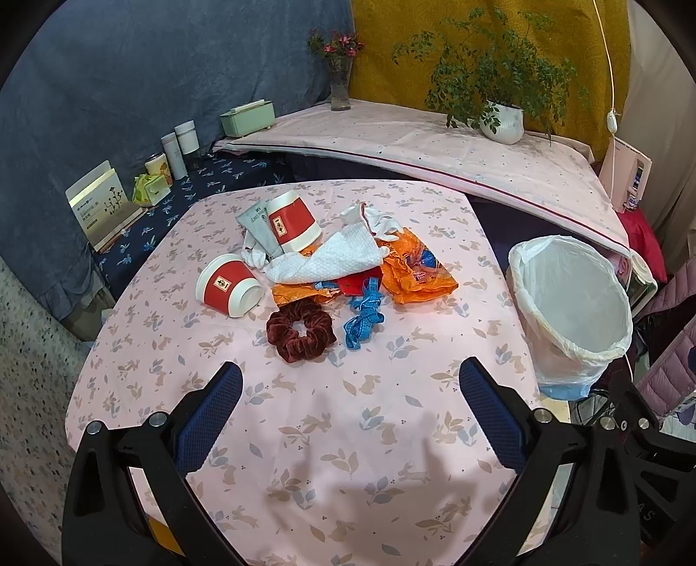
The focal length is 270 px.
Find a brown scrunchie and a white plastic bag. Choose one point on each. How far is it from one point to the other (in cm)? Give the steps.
Brown scrunchie: at (293, 346), depth ≈ 27.6 cm
White plastic bag: at (571, 299), depth ≈ 40.2 cm
Offset across the image ≈ 50.9 cm
Depth offset = 40.2 − 27.6 = 12.6 cm
Distance = √(offset across the image² + depth offset²) = √(50.9² + 12.6²) = 52.4 cm
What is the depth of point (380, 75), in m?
1.005
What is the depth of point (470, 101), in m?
0.646
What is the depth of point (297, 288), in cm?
32.2
